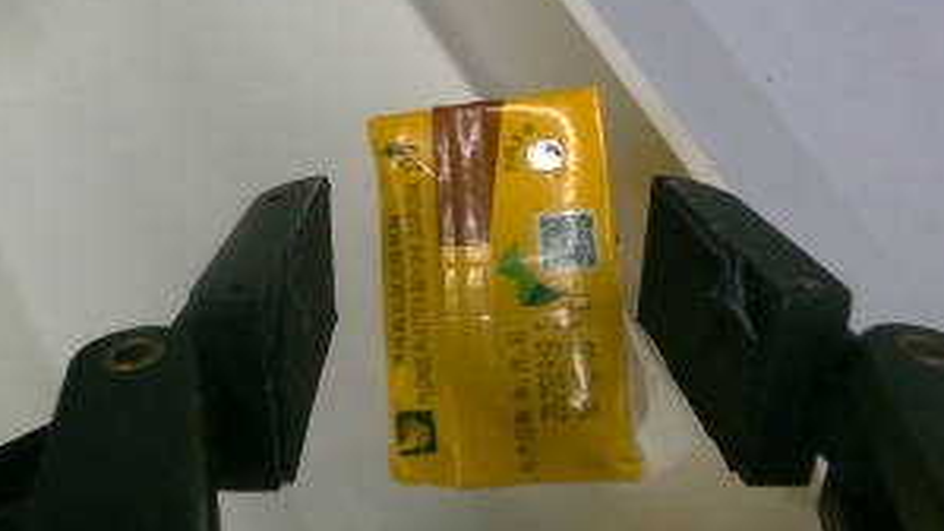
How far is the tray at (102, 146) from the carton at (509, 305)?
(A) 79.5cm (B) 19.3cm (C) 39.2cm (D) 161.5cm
(B)

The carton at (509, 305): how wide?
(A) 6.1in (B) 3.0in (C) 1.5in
(C)

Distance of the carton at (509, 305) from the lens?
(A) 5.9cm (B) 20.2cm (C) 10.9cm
(C)

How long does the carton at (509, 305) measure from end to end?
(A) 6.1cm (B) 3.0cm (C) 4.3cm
(A)

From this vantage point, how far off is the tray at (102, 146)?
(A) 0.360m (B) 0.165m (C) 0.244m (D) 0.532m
(C)

